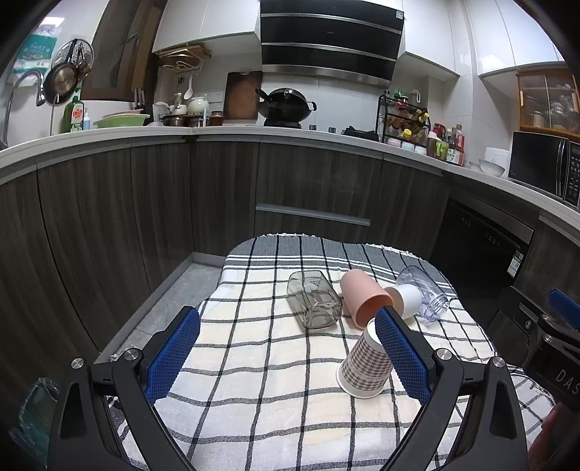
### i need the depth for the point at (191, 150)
approx. 101.9 centimetres

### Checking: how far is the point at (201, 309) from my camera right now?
approx. 34.7 centimetres

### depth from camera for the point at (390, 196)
approx. 100.2 centimetres

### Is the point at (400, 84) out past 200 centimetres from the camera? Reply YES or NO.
NO

